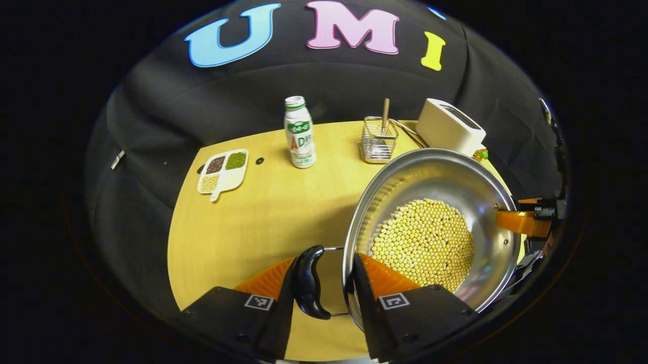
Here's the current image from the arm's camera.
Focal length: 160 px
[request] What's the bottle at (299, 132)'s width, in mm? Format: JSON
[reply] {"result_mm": 59}
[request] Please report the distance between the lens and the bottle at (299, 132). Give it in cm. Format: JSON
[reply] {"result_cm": 32.4}
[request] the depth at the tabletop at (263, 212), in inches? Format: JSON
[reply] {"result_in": 13.7}
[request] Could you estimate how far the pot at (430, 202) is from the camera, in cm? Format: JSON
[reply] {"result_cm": 20.8}
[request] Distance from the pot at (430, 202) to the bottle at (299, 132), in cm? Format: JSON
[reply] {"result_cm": 28.9}
